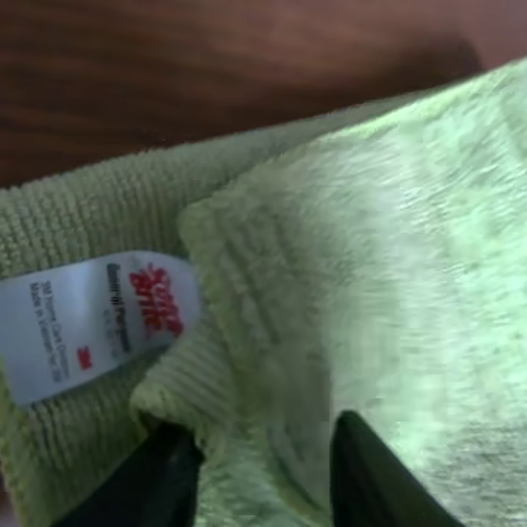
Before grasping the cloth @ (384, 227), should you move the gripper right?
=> Yes
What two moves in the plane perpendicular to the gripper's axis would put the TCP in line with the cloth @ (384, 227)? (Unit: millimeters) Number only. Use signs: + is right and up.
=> 30, 30
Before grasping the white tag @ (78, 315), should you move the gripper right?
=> No
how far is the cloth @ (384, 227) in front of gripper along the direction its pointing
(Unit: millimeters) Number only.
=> 34
